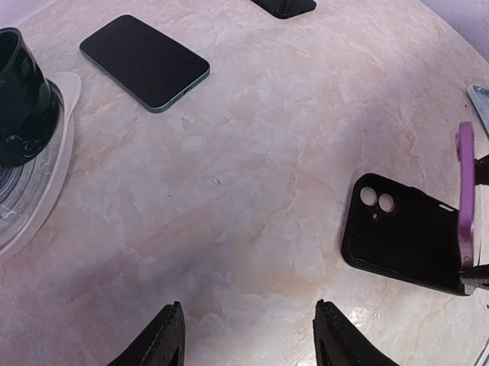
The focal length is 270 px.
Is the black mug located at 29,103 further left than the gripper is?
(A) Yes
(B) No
A
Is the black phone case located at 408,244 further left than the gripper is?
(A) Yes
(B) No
B
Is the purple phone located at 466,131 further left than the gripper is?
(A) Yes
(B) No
B
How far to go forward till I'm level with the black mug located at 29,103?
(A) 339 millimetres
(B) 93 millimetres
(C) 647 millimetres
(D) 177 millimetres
B
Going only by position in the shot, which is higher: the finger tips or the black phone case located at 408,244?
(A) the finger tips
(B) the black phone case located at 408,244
B
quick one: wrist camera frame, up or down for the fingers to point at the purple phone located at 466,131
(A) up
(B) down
A
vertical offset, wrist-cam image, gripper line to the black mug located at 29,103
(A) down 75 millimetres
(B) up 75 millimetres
B
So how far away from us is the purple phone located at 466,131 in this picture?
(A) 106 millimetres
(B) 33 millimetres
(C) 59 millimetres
A
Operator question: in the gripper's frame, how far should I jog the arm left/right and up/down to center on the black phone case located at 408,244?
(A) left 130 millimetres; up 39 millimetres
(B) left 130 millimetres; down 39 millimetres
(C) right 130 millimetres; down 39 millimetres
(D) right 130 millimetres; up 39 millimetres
C
